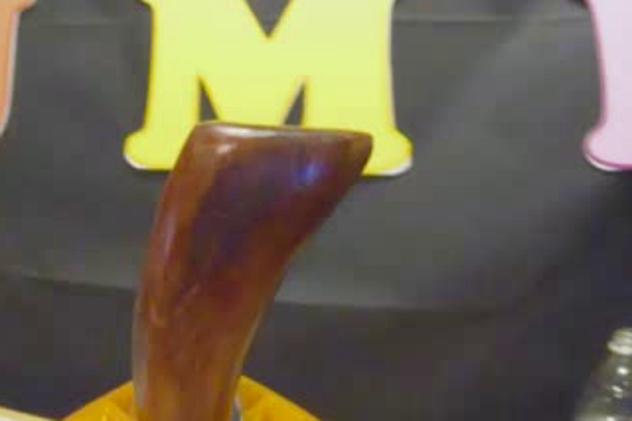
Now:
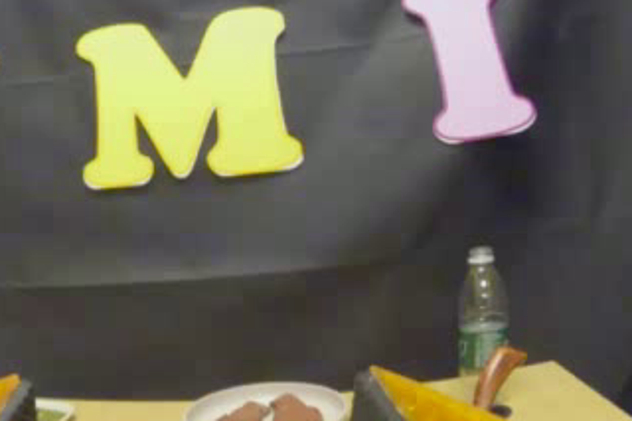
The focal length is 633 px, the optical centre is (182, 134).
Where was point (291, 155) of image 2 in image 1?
[396, 155]
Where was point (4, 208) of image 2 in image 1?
[27, 177]
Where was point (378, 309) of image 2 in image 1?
[468, 366]
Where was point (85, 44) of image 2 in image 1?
out of view
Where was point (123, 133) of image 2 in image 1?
[182, 99]
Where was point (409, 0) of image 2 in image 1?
out of view
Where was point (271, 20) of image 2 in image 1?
out of view
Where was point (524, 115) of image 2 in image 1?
out of view
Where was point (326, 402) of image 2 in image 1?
out of view
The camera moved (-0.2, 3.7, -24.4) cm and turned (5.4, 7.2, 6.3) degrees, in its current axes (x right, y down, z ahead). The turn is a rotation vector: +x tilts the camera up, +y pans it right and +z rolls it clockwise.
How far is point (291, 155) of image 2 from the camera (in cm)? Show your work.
In image 1: (396, 155)
Lens distortion: too large to triangulate
Estimated depth ≈ 99.9 cm
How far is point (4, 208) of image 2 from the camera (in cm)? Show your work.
In image 1: (27, 177)
Lens distortion: too large to triangulate
Estimated depth ≈ 105.2 cm
